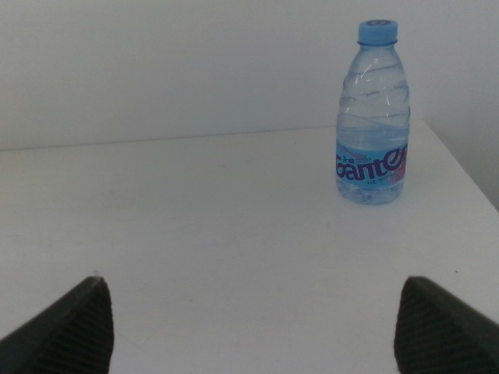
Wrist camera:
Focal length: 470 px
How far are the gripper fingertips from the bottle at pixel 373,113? That's about 325 mm.
